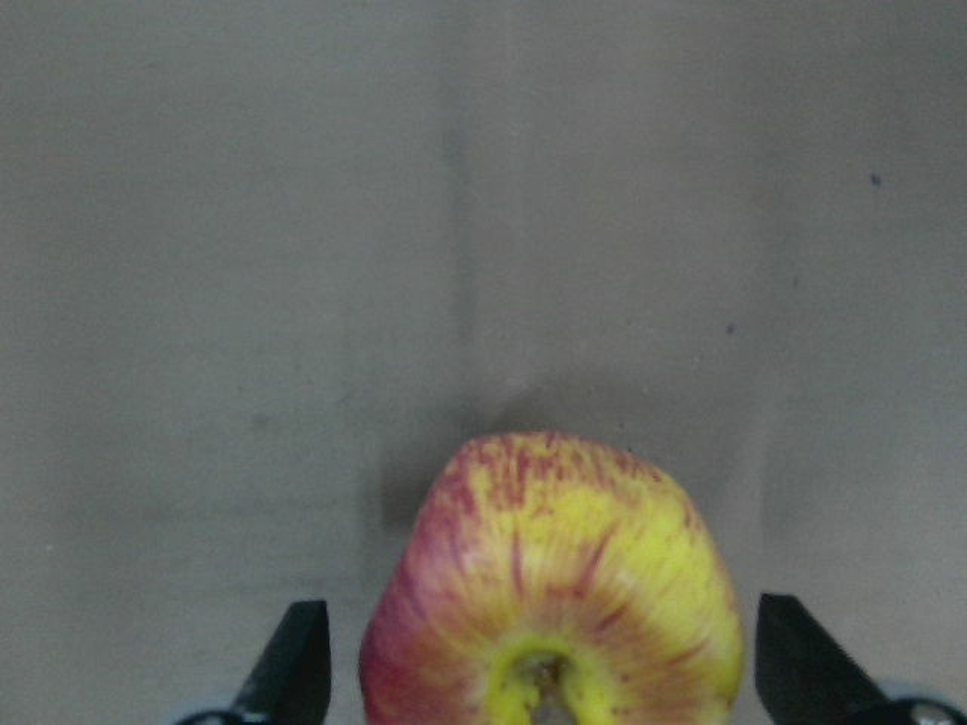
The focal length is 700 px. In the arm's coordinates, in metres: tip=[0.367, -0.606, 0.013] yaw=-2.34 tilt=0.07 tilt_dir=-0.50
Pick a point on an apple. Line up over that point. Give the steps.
Apple: at (559, 592)
Going straight down, the gripper lands at: (538, 607)
Gap right in the picture ≈ 0.001 m
Gap up in the picture ≈ 0.026 m
Picture right, in the arm's axes = (cos(yaw), sin(yaw)) = (cos(-2.34), sin(-2.34)) = (-0.696, -0.718)
Picture up, in the arm's axes = (-sin(yaw), cos(yaw)) = (0.718, -0.696)
Move = gap right * picture right + gap up * picture up = 0.001 * (-0.696, -0.718) + 0.026 * (0.718, -0.696) = (0.018, -0.019) m
Goal = tip + move = (0.367, -0.606) + (0.018, -0.019) = (0.385, -0.625) m
Length of the move = sqrt(0.018^2 + (-0.019)^2) = 0.026 m
Lined up before moving (within 0.02 m)? 0.026 >= 0.02, so no
